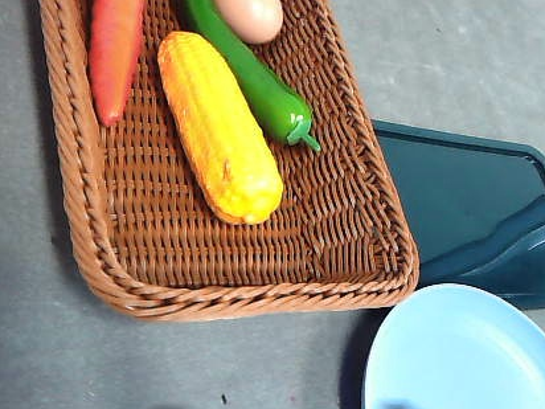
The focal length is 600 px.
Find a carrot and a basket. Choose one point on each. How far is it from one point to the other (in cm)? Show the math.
Carrot: pixel (118, 29), depth ≈ 34.8 cm
Basket: pixel (236, 240), depth ≈ 36.6 cm
Gap in the image plane ≈ 13.7 cm
Depth gap = 36.6 - 34.8 = 1.8 cm
Straight-line distance = √(gap in the image plane² + depth gap²) = √(13.7² + 1.8²) = 13.8 cm
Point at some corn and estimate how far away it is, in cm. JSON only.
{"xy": [218, 127], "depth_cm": 33.6}
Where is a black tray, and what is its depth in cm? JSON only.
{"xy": [486, 215], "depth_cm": 51.0}
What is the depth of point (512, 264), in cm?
49.8
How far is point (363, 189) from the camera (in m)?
0.376
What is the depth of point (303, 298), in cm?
30.6
